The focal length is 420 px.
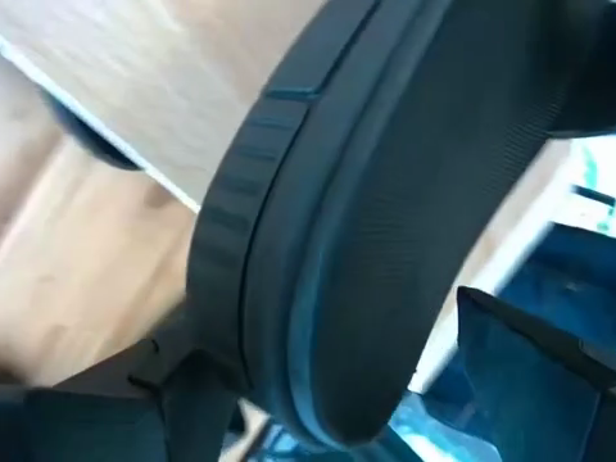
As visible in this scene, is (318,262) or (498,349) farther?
(498,349)

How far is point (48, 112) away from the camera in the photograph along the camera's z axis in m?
0.211

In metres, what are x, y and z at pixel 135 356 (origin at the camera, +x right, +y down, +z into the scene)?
(-0.028, 0.020, 0.068)

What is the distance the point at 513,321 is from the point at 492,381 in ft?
0.048

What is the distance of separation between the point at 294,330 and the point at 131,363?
0.026 meters

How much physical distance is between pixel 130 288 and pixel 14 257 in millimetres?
71

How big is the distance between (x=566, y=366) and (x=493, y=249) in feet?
0.693

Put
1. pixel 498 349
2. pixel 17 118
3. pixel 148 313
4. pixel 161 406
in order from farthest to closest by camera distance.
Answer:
1. pixel 148 313
2. pixel 17 118
3. pixel 498 349
4. pixel 161 406

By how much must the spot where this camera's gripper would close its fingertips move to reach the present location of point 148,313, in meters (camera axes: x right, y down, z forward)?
(-0.129, 0.040, 0.193)

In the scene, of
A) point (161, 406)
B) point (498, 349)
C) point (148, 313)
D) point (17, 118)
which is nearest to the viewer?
point (161, 406)

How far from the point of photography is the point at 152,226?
27.4 cm

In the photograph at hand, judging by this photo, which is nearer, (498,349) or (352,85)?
(352,85)

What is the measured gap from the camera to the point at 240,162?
67mm

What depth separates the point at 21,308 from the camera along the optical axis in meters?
0.245

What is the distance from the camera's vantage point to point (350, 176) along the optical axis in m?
0.060

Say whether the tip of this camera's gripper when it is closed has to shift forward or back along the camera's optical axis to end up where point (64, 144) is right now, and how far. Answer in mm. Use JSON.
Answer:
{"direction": "forward", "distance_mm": 112}

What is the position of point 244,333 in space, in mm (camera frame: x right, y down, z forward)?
(-10, 17, 68)

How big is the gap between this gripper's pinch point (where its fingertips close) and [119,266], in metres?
0.212

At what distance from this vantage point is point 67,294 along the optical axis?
259 mm

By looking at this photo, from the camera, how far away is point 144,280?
0.288 meters

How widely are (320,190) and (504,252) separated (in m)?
0.252

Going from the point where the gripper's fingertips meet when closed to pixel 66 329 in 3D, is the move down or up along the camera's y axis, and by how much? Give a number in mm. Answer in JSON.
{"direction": "down", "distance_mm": 43}

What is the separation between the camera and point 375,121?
60 mm

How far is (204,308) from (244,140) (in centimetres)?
2.9

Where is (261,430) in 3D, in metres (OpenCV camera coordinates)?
(-0.051, 0.218, 0.452)

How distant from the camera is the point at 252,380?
0.071 metres
